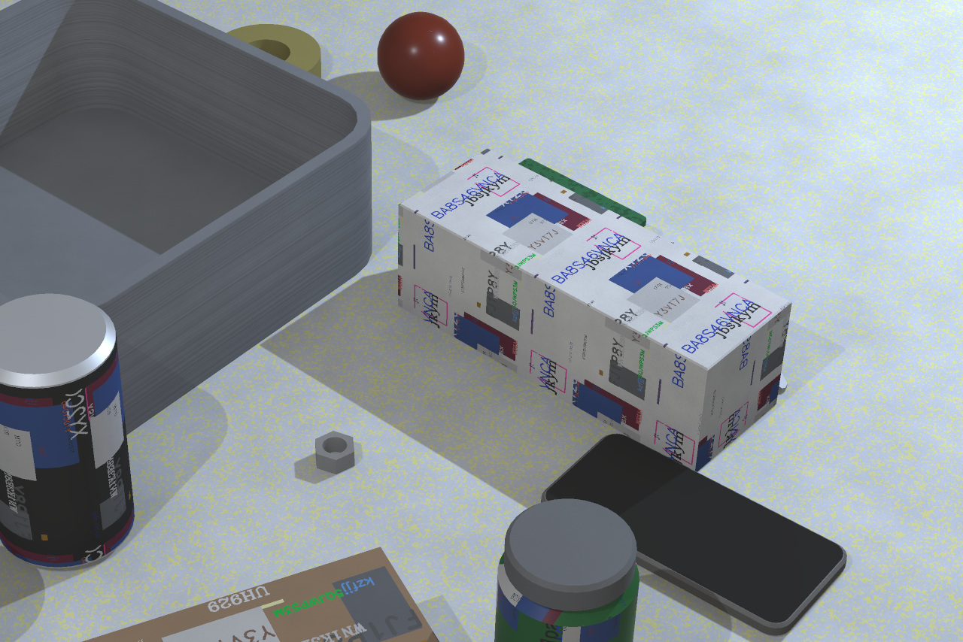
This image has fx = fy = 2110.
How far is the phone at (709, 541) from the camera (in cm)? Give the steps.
Physical size ≈ 14.3 cm
Edges: (567, 469), (818, 597)
Size in pixels = √((818 - 567)² + (597 - 469)²) = 282 px
Depth = focal length · physical size / size in pixels = 2110 · 14.3 / 282 = 107.0 cm
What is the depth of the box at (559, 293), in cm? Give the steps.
Physical size ≈ 22.5 cm
Edges: (398, 211), (776, 403)
Size in pixels = √((776 - 398)² + (403 - 211)²) = 424 px
Depth = focal length · physical size / size in pixels = 2110 · 22.5 / 424 = 112.0 cm
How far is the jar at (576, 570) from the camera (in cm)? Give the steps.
Physical size ≈ 6.0 cm
Edges: (498, 570), (637, 570)
Size in pixels = 637 - 498 = 139 px
Depth = focal length · physical size / size in pixels = 2110 · 6.0 / 139 = 91.1 cm
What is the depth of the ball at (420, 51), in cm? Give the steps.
Physical size ≈ 5.4 cm
Edges: (420, 12), (420, 100)
Size in pixels = 100 - 12 = 88 px
Depth = focal length · physical size / size in pixels = 2110 · 5.4 / 88 = 129.5 cm
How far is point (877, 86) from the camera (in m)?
1.366
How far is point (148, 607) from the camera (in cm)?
99.0
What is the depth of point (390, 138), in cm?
130.3
